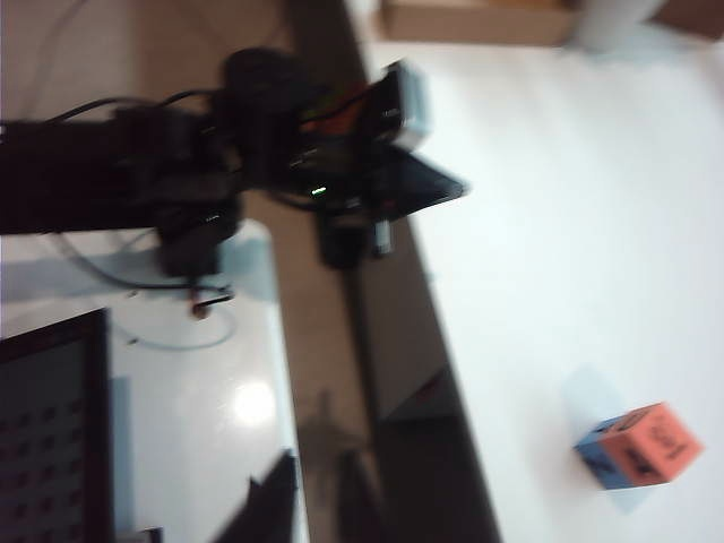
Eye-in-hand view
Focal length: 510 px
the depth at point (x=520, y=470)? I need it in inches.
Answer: 20 inches
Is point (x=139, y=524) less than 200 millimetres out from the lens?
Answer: no
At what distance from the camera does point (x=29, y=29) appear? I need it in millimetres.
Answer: 1296 millimetres
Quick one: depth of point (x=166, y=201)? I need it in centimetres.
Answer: 40 centimetres
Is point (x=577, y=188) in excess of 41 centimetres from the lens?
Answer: yes
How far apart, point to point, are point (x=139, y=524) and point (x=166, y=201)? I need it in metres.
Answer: 0.27 metres
